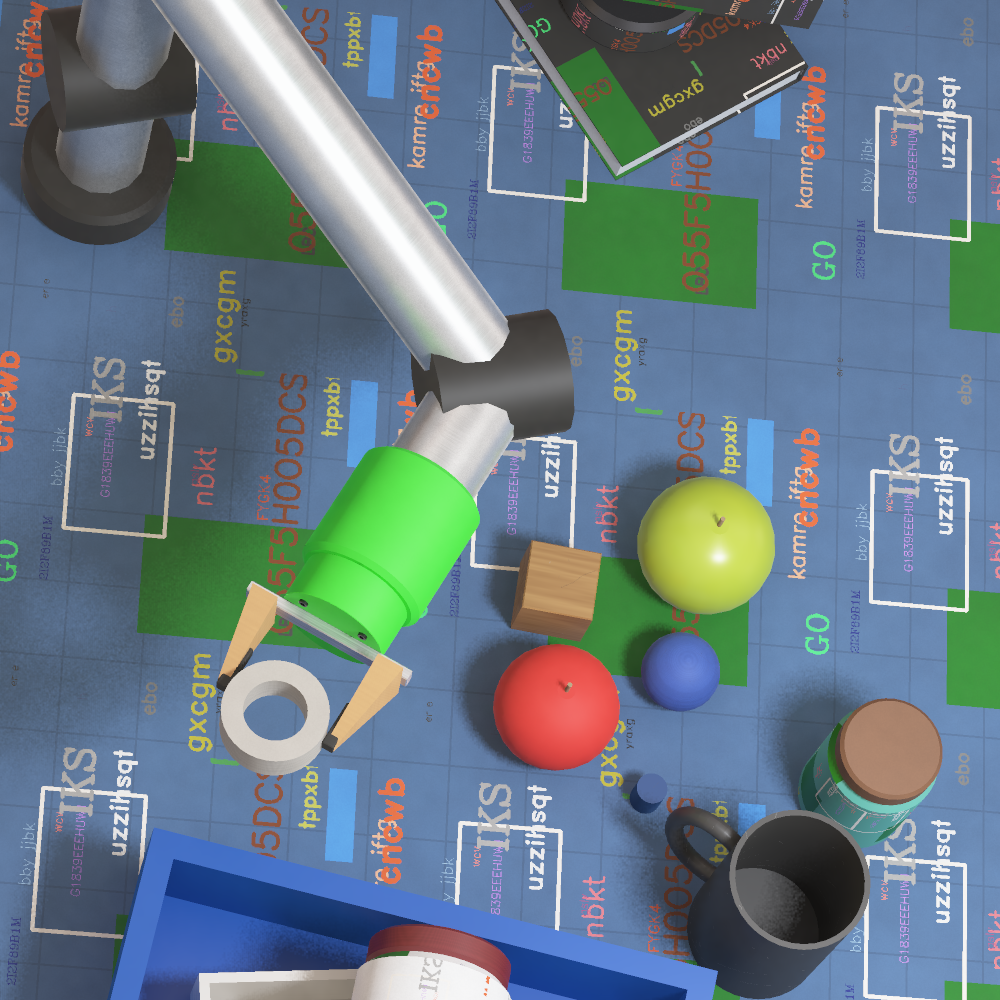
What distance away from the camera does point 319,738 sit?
2.242 metres

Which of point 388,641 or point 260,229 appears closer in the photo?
point 388,641

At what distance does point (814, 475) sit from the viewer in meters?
2.537

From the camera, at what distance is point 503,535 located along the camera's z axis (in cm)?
249.5

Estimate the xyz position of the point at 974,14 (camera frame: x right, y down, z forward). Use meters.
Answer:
(0.276, -0.282, 2.650)

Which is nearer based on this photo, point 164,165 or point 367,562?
point 367,562

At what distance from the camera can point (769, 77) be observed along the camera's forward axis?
2.592 meters

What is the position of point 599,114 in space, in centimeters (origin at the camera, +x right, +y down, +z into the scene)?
(5.6, -21.7, 256.7)

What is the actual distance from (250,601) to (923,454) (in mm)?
468

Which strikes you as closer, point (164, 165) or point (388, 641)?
point (388, 641)

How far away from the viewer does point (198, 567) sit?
246.1cm

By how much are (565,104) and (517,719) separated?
0.385 m

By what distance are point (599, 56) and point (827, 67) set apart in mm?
139

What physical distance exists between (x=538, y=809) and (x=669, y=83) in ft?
1.412

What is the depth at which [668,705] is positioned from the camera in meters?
2.453

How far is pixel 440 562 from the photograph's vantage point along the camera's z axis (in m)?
2.282

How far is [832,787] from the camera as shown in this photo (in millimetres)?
2404

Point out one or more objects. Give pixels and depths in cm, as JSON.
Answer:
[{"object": "ball", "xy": [680, 671], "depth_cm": 244.1}, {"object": "cap", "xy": [648, 793], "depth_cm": 243.7}]
